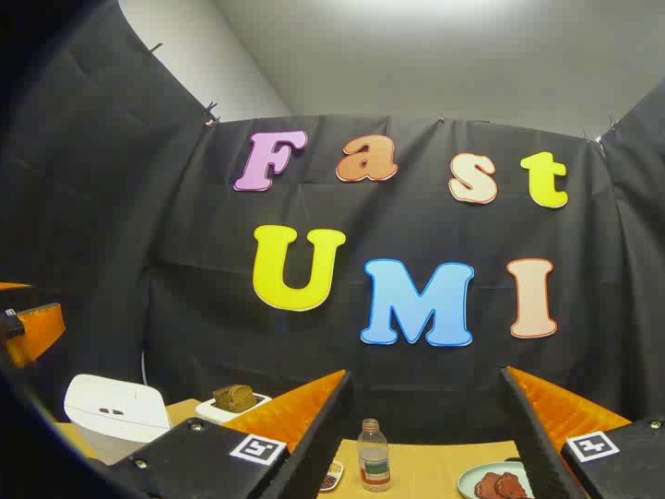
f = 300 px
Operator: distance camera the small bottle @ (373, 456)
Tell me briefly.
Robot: 424mm from the camera.
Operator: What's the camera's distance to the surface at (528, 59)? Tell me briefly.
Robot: Around 1300mm.
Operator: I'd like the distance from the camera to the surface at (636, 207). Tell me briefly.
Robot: Depth: 581mm.
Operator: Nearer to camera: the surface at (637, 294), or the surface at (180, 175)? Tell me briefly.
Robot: The nearer one is the surface at (637, 294).
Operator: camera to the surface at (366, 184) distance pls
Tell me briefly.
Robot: The camera is 1035mm from the surface at (366, 184).
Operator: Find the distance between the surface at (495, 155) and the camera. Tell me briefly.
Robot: The camera is 939mm from the surface at (495, 155).
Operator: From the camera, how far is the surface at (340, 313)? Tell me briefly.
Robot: I'd say 926mm.
